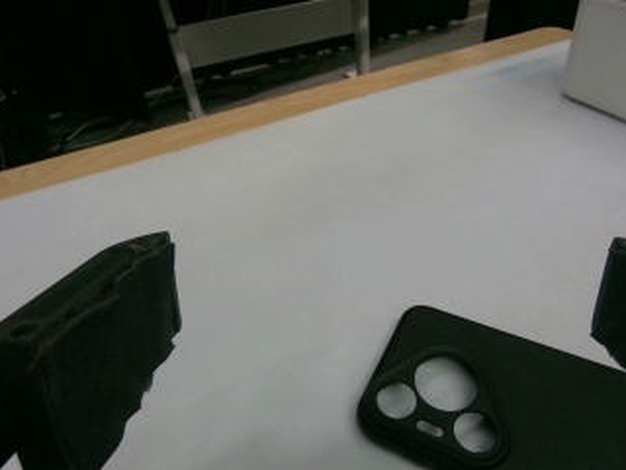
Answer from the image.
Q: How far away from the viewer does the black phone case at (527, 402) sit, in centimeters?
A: 18.1cm
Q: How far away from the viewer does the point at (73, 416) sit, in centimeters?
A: 6.2cm
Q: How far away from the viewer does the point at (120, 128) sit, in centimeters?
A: 183.8cm
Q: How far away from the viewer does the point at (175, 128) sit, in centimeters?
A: 47.9cm
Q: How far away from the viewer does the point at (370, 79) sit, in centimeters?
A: 53.7cm
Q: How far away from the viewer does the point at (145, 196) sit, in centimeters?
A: 35.1cm
